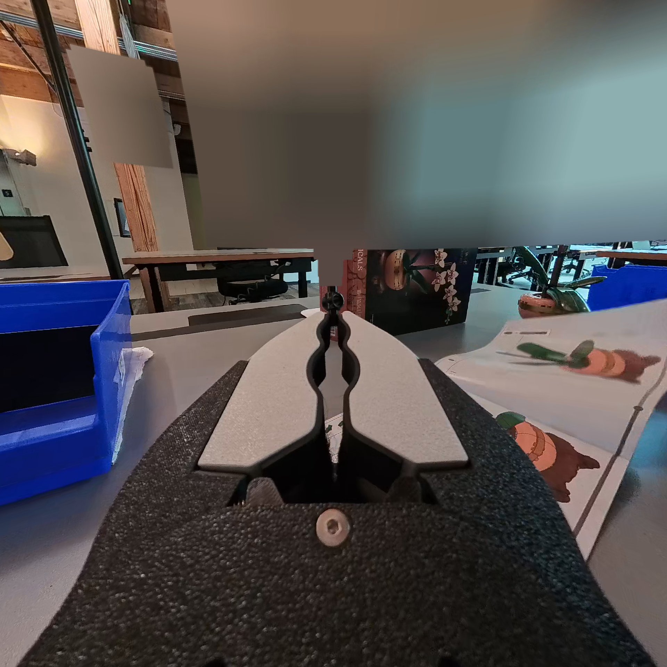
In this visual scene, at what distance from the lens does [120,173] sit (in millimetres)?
2120

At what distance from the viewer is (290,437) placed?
70mm

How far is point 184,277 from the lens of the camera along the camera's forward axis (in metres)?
1.65

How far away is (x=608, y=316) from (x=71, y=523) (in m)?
0.47

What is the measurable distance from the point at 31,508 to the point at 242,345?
0.28 m

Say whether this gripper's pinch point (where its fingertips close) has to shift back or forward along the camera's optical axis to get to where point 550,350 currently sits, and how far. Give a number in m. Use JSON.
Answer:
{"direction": "forward", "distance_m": 0.177}

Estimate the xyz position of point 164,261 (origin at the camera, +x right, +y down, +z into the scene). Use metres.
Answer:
(-0.902, -0.387, 1.494)

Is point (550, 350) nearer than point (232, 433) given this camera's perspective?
No

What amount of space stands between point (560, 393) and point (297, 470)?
1.049 feet

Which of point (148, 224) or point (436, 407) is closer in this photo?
point (436, 407)

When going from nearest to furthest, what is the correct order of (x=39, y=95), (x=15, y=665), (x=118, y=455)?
(x=15, y=665) < (x=118, y=455) < (x=39, y=95)

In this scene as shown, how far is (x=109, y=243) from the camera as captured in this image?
1.27m

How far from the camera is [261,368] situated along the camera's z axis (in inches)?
3.62

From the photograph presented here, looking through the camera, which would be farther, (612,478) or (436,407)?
(612,478)

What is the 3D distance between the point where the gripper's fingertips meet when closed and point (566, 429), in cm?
23.9

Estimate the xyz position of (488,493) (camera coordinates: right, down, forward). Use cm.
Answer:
(3.2, 3.3, 5.8)

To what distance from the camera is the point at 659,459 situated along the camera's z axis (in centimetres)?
21.1

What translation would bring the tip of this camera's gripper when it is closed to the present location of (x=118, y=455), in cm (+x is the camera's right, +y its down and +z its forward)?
(-16.8, 10.4, 7.4)

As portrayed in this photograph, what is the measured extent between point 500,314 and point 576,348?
12.68 inches

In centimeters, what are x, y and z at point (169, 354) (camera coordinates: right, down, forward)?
(-23.9, 3.1, 40.7)

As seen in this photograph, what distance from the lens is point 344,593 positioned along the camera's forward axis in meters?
0.04

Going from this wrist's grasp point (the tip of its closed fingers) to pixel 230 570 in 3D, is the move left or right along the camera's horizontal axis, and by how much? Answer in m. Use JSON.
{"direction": "left", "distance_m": 0.017}

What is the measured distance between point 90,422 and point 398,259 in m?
0.40

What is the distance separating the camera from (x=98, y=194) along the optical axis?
1213 millimetres

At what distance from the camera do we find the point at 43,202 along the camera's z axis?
15.987 feet

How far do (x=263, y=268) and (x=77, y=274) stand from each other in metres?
0.98

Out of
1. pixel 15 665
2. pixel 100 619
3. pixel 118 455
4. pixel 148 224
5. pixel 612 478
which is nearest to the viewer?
pixel 100 619
